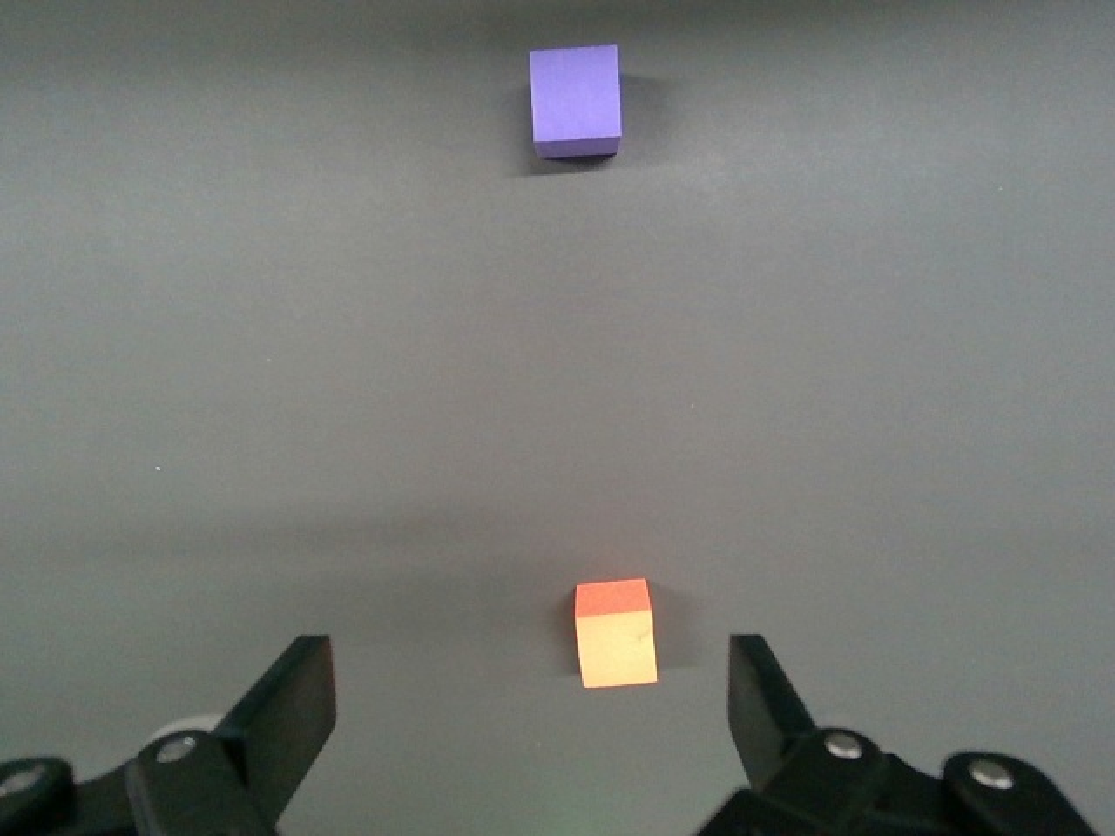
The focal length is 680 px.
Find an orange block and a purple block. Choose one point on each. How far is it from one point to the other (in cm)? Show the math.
Orange block: pixel (614, 634), depth ≈ 53.8 cm
Purple block: pixel (575, 100), depth ≈ 46.5 cm
Difference in the image plane ≈ 39.5 cm
Depth difference = 53.8 − 46.5 = 7.3 cm
Straight-line distance = √(difference in the image plane² + depth difference²) = √(39.5² + 7.3²) = 40.2 cm
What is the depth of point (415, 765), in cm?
62.9
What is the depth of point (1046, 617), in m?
0.580
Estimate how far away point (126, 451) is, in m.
0.583
